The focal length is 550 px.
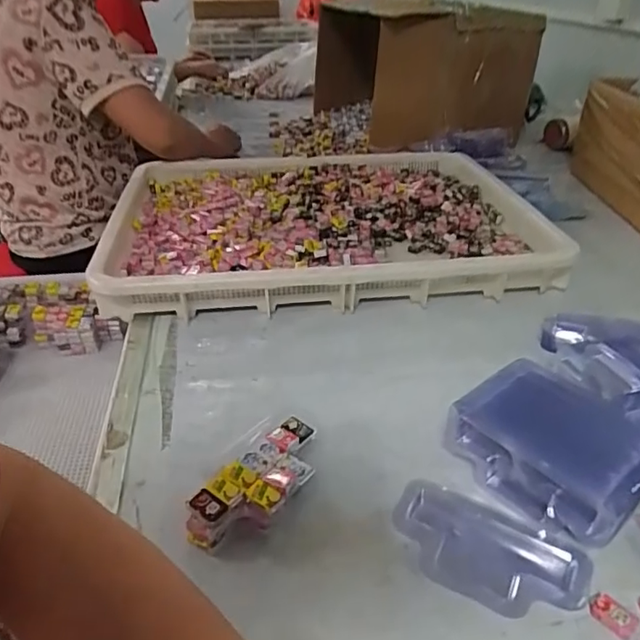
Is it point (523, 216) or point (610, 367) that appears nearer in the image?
point (610, 367)

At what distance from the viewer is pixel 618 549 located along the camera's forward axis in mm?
408

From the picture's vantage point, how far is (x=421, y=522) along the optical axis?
17.10 inches

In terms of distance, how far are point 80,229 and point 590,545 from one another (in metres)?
0.985

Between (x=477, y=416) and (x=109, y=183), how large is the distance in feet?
2.927

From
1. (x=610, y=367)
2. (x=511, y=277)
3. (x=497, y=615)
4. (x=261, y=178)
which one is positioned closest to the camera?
(x=497, y=615)

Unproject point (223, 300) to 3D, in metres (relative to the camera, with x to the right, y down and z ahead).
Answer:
(-0.121, -0.025, 0.698)

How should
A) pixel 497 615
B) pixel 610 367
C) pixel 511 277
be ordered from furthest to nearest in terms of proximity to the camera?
pixel 511 277 > pixel 610 367 > pixel 497 615

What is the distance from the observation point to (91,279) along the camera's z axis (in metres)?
0.662

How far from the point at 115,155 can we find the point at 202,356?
624 millimetres

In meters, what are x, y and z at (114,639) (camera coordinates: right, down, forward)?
(-0.093, 0.144, 0.250)

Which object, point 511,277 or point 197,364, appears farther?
point 511,277

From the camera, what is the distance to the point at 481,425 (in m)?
0.456

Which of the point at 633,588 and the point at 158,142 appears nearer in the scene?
the point at 633,588

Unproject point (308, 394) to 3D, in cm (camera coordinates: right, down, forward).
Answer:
(-1.3, 7.8, 57.8)

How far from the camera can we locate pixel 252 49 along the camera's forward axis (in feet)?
6.494

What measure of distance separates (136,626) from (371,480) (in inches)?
10.49

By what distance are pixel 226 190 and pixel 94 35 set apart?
0.318m

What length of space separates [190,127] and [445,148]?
52.4 centimetres

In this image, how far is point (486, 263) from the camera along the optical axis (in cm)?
69.1

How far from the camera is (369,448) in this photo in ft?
1.676

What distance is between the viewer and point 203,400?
1.923 feet

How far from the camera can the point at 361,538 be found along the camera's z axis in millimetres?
429
